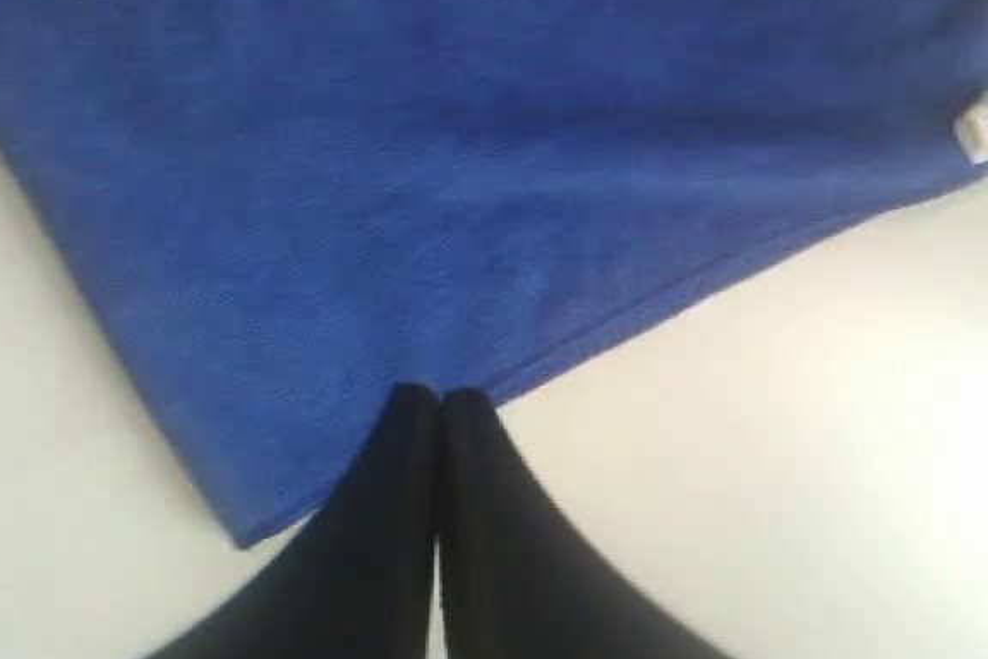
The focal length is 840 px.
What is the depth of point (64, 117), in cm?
25.0
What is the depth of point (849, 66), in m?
0.276
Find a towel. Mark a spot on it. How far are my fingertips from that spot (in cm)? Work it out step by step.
Where the fingertips would meet: pixel (433, 454), depth: about 12.0 cm
Towel: pixel (457, 110), depth: about 25.5 cm
Forward = object depth - fingertip depth = 25.5 - 12.0 = 13.5 cm
Right of the fingertips: about 0.7 cm
Down from the fingertips: about -6.8 cm
Distance = sqrt(forward^2 + right^2 + down^2) = sqrt(13.5^2 + 0.7^2 + (-6.8)^2) = 15.1 cm
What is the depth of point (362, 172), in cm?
25.1
